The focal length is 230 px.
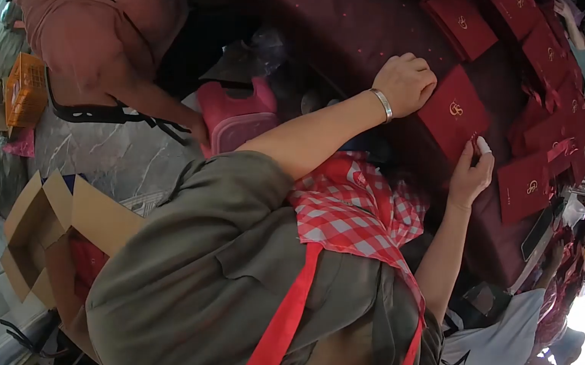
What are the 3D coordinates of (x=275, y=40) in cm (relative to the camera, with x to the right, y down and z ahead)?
(-4.4, -38.2, 54.6)

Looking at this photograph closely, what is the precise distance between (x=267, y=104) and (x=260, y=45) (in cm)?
18.6

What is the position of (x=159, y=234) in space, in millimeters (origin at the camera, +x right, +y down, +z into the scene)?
(-91, 36, 138)

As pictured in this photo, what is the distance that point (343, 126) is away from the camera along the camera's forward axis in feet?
1.026

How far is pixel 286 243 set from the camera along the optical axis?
193 mm

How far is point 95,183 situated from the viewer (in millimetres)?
1223

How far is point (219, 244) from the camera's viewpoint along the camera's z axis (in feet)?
0.525

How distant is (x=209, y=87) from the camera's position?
634 mm

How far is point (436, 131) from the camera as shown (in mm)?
322

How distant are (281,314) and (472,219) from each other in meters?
0.450

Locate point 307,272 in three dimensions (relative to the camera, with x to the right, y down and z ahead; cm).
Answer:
(1.1, 6.7, 16.6)

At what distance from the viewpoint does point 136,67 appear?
42.8 cm

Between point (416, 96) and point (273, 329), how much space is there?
13.20 inches

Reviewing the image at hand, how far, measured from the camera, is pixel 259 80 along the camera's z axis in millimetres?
687

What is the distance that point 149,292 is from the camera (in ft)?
0.375
